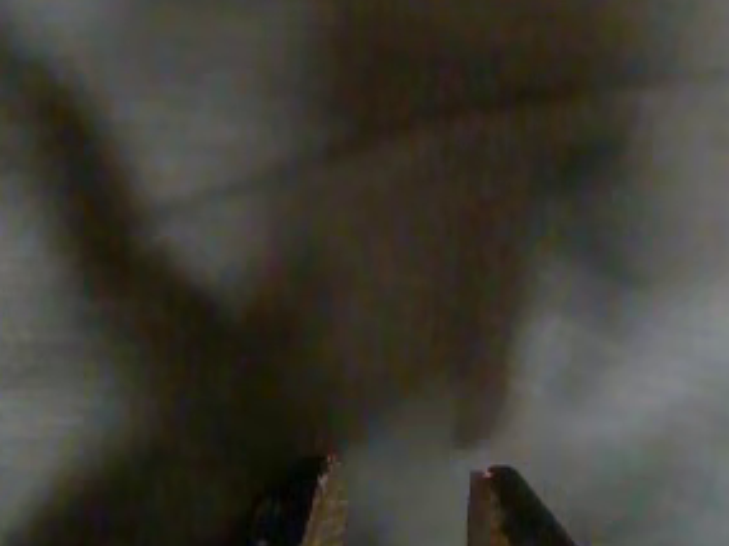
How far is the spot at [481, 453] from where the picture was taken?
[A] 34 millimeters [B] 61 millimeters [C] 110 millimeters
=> C
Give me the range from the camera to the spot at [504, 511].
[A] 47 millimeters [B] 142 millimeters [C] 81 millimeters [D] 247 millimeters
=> C
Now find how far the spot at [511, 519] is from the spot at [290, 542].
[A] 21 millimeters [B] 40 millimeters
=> A
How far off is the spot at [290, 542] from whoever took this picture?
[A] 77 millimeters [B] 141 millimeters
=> A
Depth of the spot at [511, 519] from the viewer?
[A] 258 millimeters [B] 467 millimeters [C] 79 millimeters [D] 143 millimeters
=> C
